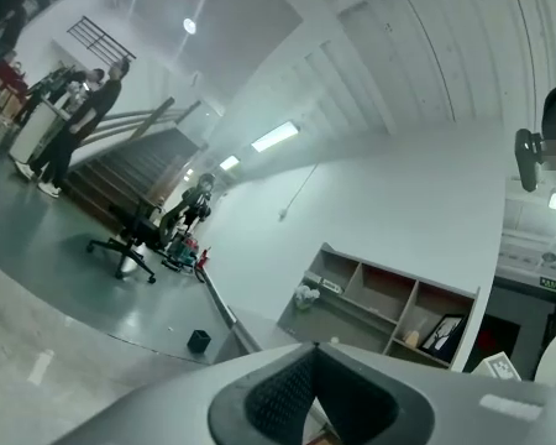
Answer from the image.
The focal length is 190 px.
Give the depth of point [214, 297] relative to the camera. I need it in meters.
~2.25 m
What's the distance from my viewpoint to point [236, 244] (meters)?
~2.68 m
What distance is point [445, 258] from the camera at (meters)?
~0.69 m
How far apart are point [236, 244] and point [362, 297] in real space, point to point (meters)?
~2.08 m
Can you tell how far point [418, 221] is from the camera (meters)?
~0.93 m
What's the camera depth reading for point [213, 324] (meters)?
~1.56 m
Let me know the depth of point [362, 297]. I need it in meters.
~0.89 m
